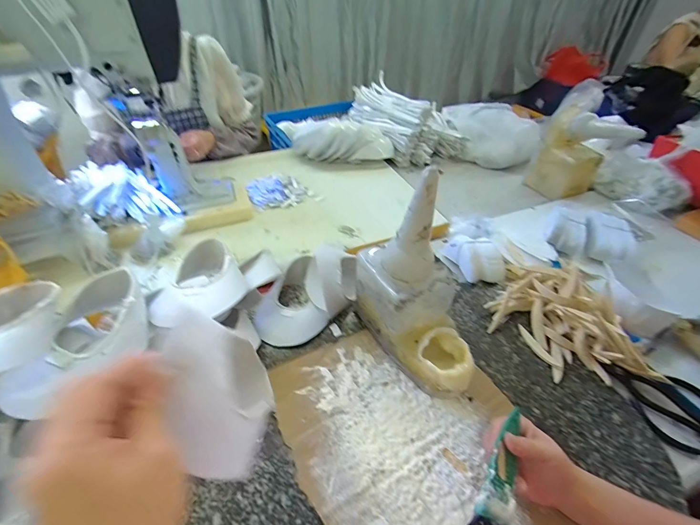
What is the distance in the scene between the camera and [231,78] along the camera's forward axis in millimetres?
981

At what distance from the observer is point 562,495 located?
32.9 centimetres

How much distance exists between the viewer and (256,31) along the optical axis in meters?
1.774

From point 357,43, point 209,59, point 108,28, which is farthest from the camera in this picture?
point 357,43

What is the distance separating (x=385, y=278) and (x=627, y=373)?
0.389 m

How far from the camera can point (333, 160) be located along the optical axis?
957 millimetres

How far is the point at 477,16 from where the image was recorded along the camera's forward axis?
2232 mm

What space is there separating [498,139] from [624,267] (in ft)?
1.640

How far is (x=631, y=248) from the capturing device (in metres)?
0.670

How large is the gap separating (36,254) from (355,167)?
728 mm

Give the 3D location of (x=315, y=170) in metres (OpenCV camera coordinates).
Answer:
(-0.099, -0.266, 0.942)

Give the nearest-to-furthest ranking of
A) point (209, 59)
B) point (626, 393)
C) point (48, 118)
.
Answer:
point (626, 393) → point (209, 59) → point (48, 118)

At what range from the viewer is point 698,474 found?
0.396m

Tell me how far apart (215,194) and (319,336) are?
19.81 inches

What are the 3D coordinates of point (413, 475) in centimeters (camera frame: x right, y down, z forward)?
(7.2, 24.0, 36.7)

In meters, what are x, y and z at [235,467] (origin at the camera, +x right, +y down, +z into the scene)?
(-0.080, 0.143, 0.227)

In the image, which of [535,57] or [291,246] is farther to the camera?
[535,57]

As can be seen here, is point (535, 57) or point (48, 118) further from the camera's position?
point (535, 57)

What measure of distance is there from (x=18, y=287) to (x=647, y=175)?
116.3 cm

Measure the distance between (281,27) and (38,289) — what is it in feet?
6.403

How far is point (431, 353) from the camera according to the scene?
451 mm

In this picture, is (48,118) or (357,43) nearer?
(48,118)

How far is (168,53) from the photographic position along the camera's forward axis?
1.986 ft
